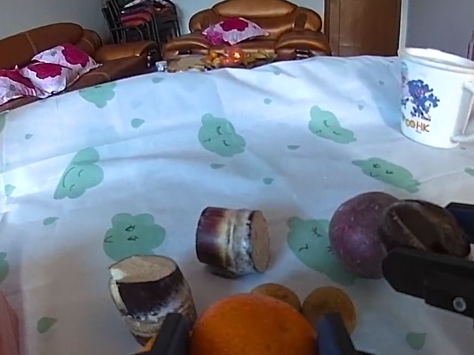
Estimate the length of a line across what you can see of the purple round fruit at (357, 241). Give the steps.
Actual size ≈ 4.4 cm
Edge pixels: (351, 272), (368, 192)
Size in the image = √((368 - 351)² + (272 - 192)²) = 82 px
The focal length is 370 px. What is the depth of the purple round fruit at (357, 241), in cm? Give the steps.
Distance from the camera = focal length · actual size / size in the image = 370 · 4.4 / 82 = 19.9 cm
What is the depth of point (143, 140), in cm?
35.5
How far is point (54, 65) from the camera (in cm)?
224.6
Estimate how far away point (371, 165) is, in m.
0.323
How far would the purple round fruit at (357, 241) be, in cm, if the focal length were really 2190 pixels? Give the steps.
Distance from the camera = focal length · actual size / size in the image = 2190 · 4.4 / 82 = 117.5 cm
